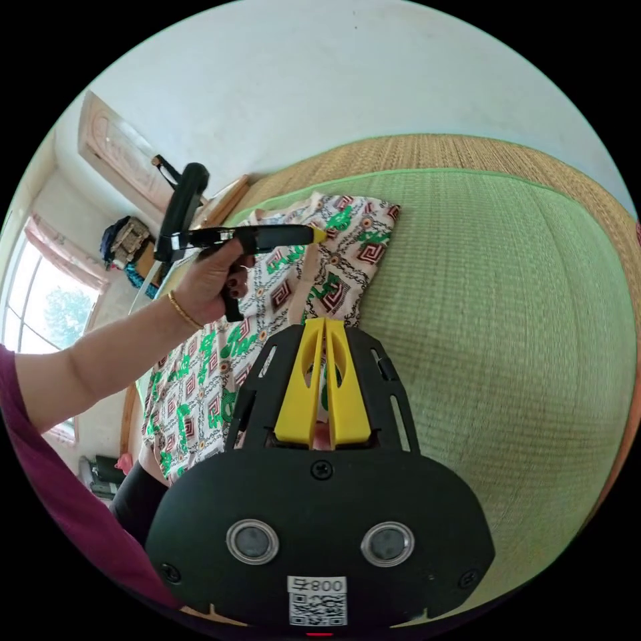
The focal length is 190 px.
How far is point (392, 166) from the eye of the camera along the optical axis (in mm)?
312

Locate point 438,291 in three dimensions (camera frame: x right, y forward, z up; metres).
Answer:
(0.134, 0.183, 0.038)

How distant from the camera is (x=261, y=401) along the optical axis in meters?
0.069

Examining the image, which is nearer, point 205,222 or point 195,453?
point 195,453

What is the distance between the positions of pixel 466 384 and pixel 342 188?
0.427 meters

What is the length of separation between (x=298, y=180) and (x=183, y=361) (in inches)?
23.96

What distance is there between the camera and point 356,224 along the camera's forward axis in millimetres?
278

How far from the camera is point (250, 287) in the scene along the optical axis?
351 mm

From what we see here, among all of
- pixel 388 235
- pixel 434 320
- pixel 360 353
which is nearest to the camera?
pixel 360 353

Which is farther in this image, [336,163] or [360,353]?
[336,163]

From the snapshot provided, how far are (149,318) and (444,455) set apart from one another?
1.116 feet

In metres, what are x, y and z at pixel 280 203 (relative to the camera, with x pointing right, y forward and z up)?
(-0.106, 0.458, 0.343)

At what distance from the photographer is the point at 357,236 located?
26.6 cm

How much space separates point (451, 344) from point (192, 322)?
28.9cm

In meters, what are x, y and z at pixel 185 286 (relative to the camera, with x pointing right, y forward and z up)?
(-0.156, 0.185, 0.047)

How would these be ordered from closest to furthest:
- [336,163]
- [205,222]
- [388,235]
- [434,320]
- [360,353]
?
[360,353] < [434,320] < [388,235] < [336,163] < [205,222]

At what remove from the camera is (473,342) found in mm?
146

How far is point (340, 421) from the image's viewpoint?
6.4 centimetres

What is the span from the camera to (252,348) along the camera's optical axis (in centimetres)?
27.8

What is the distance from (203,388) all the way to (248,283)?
0.223 meters

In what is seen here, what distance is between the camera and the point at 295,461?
46 millimetres

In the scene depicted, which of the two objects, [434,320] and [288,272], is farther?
[288,272]

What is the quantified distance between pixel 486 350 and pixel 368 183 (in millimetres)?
375
